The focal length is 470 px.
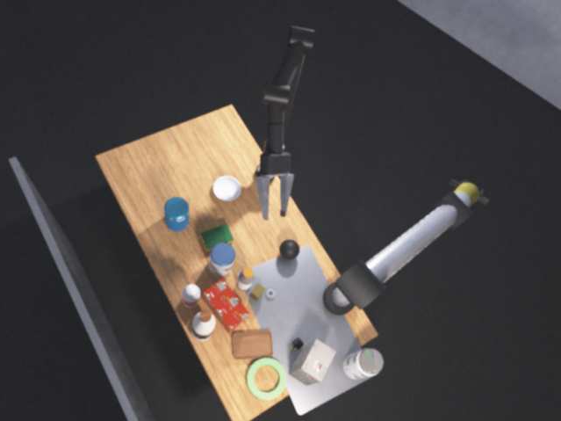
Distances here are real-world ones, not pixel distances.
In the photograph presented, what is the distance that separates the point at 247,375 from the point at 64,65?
1.926 m

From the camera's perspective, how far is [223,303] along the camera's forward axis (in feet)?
4.420

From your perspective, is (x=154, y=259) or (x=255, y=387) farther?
(x=154, y=259)

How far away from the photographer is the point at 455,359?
2.180 meters

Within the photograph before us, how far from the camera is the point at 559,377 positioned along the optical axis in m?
2.243

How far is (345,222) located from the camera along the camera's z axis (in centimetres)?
236.2

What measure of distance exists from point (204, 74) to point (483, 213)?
5.581 feet

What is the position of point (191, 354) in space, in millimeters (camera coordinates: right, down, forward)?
(-374, 608, 1970)

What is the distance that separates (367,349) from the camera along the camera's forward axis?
1.304 m

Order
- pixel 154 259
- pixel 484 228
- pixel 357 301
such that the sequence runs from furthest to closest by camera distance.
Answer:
pixel 484 228 > pixel 154 259 > pixel 357 301

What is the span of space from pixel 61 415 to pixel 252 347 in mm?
937

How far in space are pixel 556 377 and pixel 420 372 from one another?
0.699 metres

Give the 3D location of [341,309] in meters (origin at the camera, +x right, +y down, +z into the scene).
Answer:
(0.189, 0.309, 1.454)

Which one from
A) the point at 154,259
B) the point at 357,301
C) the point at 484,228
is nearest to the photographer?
the point at 357,301

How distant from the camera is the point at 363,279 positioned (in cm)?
103.0

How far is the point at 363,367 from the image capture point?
128.1 centimetres

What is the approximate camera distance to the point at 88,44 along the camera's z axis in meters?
2.503

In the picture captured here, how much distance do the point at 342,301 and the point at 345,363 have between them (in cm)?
18.5

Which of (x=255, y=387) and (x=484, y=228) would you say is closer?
(x=255, y=387)

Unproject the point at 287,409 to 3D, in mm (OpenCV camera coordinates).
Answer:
(30, 831, 1955)

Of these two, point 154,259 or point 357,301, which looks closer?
point 357,301

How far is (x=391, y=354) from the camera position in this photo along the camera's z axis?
6.998 feet

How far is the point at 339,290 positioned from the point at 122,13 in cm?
211.3
